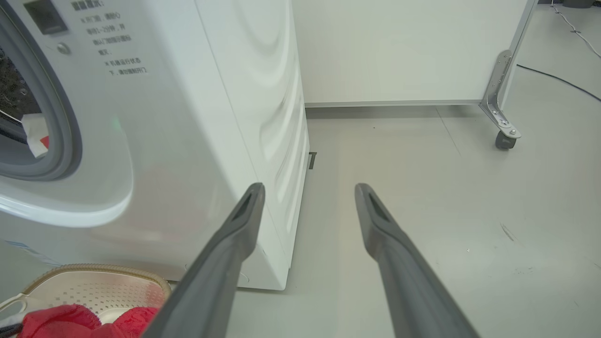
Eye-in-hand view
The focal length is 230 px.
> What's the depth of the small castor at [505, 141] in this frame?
26.2 inches
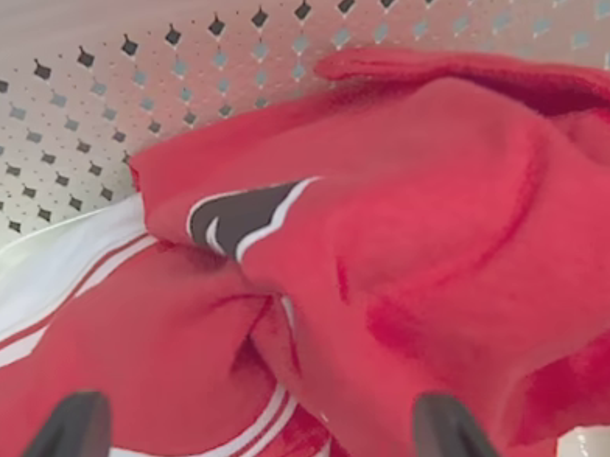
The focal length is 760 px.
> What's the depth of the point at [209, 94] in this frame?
9.0 inches
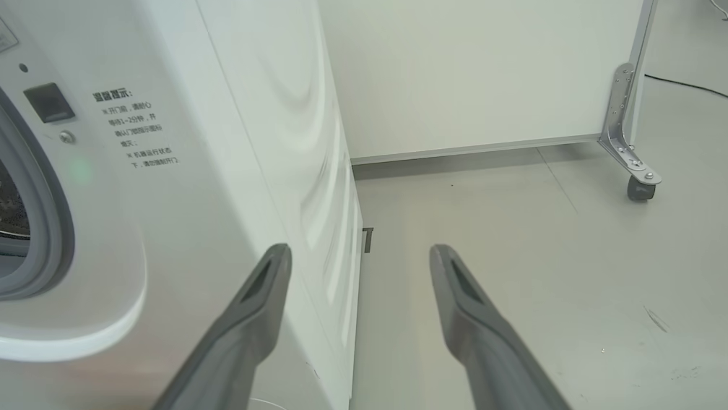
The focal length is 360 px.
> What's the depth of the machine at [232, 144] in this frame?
9.5 inches
